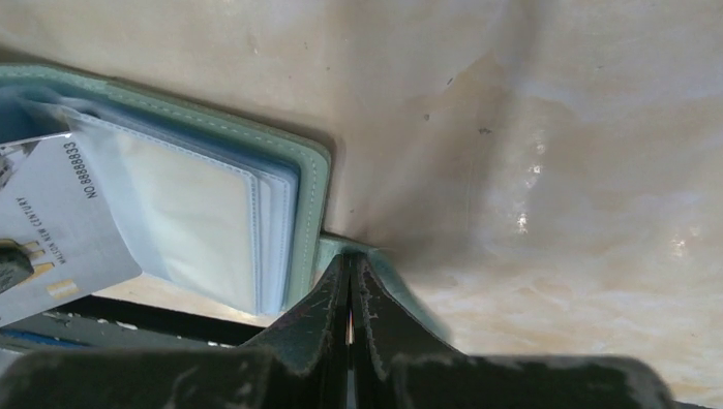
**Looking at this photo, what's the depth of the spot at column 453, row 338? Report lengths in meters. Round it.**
~0.18 m

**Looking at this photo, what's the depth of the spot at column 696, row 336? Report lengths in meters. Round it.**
~0.14 m

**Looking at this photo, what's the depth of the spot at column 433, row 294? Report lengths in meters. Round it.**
~0.16 m

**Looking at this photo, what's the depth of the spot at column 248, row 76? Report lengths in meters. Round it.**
~0.10 m

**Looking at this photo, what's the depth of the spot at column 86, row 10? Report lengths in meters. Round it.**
~0.09 m

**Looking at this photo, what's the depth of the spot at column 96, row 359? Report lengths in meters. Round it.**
~0.03 m

